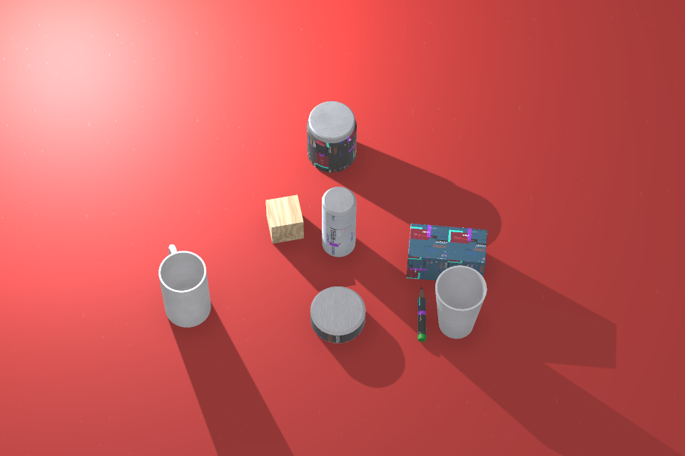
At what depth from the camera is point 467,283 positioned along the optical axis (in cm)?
254.9

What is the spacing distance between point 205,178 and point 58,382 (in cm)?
42.0

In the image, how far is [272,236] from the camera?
2654 millimetres

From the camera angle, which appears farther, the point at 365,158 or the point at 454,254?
the point at 365,158

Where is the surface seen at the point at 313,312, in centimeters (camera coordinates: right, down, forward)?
(-4.4, 12.9, 257.0)

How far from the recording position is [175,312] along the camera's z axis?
2.558 metres

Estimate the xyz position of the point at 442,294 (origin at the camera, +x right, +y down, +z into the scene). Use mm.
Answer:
(153, 102, 2559)

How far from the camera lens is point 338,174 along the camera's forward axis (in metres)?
2.738

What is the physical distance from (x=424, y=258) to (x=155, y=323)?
0.426 metres

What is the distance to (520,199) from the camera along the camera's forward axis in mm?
2716

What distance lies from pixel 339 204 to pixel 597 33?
0.631 m

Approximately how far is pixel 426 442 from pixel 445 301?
0.736 feet

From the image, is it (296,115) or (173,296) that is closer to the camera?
(173,296)

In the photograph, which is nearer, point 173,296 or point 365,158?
point 173,296

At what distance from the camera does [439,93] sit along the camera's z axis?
9.256ft

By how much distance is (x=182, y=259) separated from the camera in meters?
2.549

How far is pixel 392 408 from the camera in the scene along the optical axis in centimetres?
252.8

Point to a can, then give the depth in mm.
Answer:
(337, 314), 2569 mm
